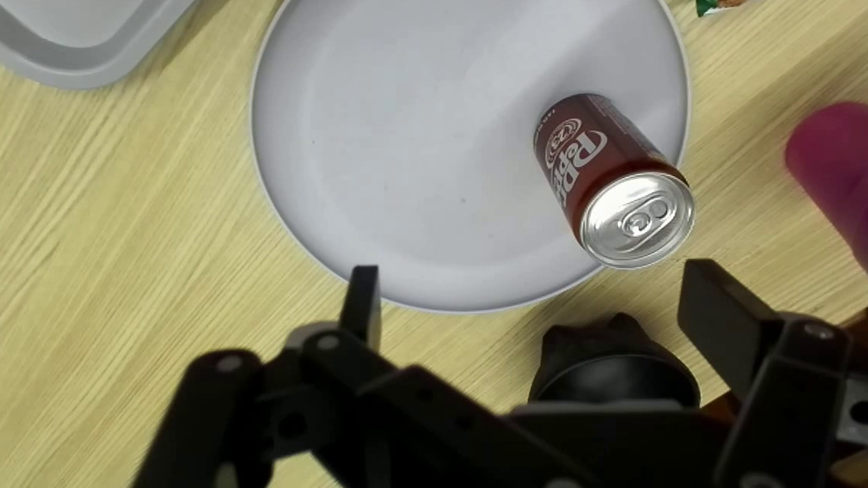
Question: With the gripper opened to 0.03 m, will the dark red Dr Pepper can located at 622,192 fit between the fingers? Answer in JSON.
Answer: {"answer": false}

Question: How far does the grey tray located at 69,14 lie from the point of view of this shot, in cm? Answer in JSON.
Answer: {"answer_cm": 31.4}

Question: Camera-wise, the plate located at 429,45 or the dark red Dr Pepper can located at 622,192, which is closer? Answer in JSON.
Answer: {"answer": "dark red Dr Pepper can"}

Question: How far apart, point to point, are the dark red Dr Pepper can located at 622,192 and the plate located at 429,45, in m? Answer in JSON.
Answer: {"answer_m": 0.143}

